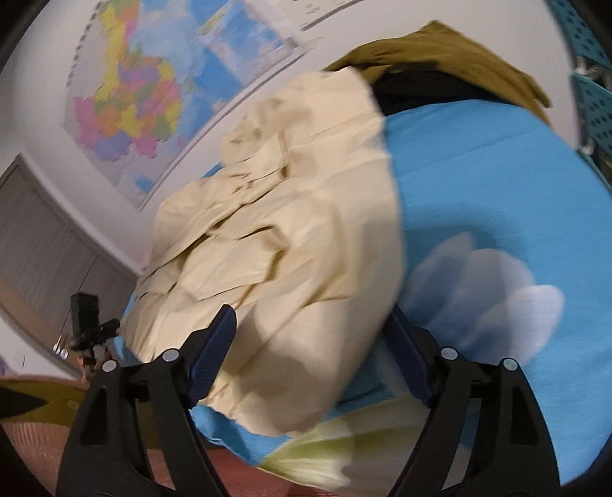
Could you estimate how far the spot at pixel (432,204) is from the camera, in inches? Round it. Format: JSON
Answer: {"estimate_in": 6}
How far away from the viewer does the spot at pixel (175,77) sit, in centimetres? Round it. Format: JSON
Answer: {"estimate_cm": 40}
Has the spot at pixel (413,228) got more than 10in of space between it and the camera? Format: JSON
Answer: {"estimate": false}
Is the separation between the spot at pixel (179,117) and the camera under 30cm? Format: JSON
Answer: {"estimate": false}
